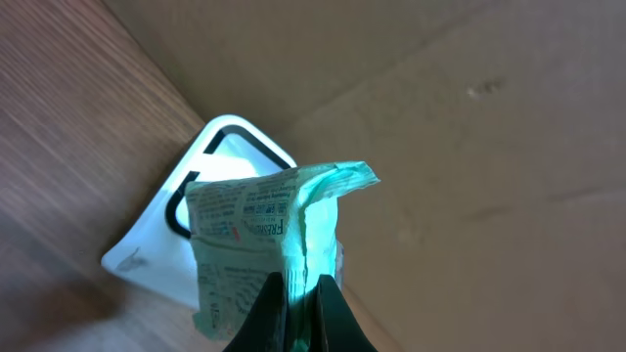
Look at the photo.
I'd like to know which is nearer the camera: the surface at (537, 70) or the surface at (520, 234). The surface at (537, 70).
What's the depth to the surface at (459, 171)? 0.238 m.
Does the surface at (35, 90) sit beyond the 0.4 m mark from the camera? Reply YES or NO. NO.
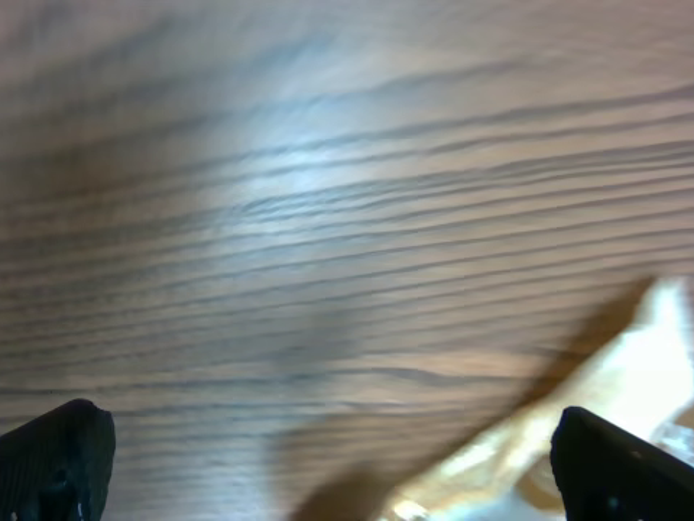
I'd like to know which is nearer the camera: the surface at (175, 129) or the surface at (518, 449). The surface at (175, 129).
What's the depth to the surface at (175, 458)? 0.168 m.
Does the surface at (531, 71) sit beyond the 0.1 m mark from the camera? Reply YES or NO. YES.
